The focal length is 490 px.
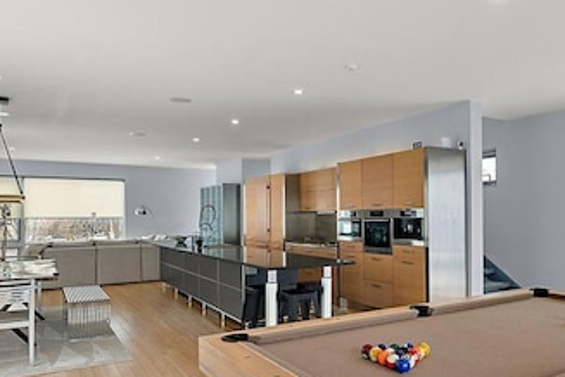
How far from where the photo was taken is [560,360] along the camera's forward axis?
162cm

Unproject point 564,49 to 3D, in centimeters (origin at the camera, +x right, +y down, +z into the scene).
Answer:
(217, -107, 350)

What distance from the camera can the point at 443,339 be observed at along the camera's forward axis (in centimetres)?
201

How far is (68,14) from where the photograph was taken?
3.34 metres

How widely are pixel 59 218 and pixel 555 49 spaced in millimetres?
11075

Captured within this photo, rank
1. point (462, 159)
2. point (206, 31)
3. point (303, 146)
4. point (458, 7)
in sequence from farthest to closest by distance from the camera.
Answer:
point (303, 146) > point (462, 159) > point (206, 31) > point (458, 7)

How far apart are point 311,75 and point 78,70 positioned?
1.98m

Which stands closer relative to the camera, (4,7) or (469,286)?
(4,7)

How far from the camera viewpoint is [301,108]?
19.1ft

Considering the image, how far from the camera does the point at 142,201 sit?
12.5 metres

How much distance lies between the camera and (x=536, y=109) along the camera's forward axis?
221 inches

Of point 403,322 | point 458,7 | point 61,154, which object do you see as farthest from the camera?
point 61,154

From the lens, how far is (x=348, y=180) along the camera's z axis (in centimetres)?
673

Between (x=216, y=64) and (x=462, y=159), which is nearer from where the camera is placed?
(x=216, y=64)

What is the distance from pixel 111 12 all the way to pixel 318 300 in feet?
9.62

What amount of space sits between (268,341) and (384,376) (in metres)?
0.60

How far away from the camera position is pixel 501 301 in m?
2.74

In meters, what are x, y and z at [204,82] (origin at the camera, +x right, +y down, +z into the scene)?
(-0.68, -0.99, 4.86)

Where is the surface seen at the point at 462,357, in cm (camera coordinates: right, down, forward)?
(69, 65, 175)

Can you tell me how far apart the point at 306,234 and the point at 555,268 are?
4.15m

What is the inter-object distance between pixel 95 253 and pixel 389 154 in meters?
6.09

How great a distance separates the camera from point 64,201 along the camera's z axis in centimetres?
1199

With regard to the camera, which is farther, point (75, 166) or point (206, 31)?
point (75, 166)
